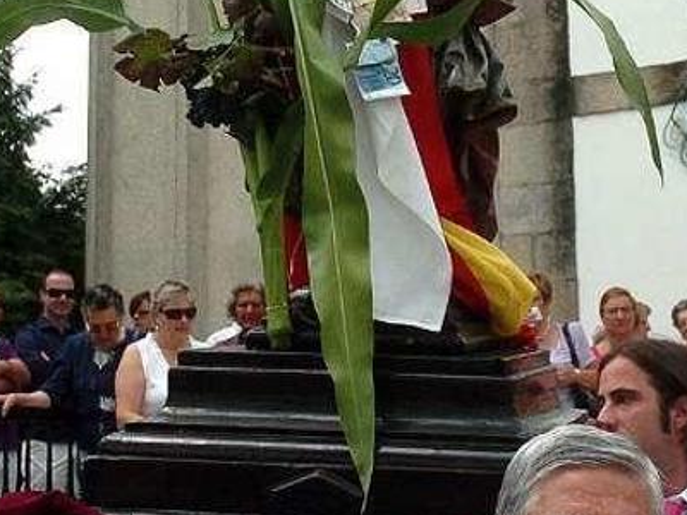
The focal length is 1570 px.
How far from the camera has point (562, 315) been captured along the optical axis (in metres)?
10.9

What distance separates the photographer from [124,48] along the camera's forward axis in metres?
2.74

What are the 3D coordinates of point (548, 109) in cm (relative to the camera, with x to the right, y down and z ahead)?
(146, -106, 1114)

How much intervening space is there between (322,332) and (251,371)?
0.41 m

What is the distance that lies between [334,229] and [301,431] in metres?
0.41

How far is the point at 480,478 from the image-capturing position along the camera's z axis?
8.00 feet

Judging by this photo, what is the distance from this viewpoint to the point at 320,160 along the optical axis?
2392 mm

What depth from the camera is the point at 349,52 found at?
8.61 feet

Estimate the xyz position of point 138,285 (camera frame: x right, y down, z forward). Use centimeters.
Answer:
(-166, 23, 1293)

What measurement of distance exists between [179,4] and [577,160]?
3680 millimetres

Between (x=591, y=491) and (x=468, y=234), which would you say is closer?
(x=591, y=491)

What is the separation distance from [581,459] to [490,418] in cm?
39

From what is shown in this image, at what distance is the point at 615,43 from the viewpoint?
8.13ft

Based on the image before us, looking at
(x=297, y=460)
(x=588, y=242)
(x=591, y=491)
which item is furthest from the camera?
(x=588, y=242)

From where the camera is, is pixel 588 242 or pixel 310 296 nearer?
pixel 310 296

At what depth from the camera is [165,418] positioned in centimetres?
274

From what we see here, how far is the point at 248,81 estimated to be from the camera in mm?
2678

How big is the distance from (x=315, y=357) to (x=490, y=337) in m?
0.33

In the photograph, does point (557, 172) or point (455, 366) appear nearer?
point (455, 366)

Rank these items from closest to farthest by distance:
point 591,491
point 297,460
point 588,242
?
point 591,491 < point 297,460 < point 588,242

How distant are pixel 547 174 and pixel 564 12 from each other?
3.79 ft

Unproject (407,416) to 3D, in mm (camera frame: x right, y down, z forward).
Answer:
(106, 262, 2588)

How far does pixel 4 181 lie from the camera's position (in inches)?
1224
